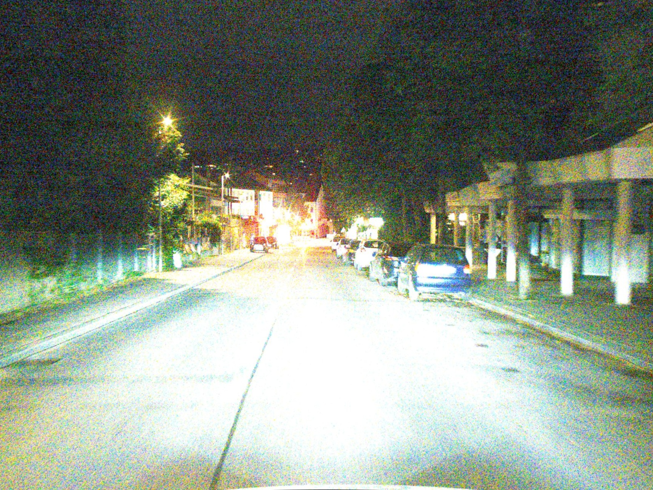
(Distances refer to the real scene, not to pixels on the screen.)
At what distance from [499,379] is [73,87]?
1207cm

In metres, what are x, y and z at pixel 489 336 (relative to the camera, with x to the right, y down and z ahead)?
(2.59, 1.38, 10.49)

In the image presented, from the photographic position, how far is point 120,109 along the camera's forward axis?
15.7 meters

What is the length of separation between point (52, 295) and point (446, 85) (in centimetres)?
1051

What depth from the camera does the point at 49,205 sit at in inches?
590

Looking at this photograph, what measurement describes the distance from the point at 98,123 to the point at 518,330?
1010 centimetres

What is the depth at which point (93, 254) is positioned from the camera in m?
19.0

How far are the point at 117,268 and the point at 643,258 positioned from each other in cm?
1597

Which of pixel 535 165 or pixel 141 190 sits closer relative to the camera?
pixel 535 165

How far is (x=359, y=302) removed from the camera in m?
15.5

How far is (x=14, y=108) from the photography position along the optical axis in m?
15.0

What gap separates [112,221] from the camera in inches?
816

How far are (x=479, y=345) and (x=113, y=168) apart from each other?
11.3 meters

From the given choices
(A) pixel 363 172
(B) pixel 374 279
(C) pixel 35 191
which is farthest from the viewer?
(A) pixel 363 172

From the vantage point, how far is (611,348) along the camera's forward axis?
30.9ft

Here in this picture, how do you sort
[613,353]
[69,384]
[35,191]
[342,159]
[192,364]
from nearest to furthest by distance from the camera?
[69,384], [192,364], [613,353], [35,191], [342,159]

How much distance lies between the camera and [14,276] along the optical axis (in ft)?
39.8

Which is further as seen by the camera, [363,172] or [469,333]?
[363,172]

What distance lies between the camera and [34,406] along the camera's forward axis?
6.19m

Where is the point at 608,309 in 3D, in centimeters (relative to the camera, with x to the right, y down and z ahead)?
(560, 121, 1308)

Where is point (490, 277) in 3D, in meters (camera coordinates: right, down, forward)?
(5.64, 1.08, 22.67)

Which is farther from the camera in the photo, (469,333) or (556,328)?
(556,328)

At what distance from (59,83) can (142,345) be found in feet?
24.7
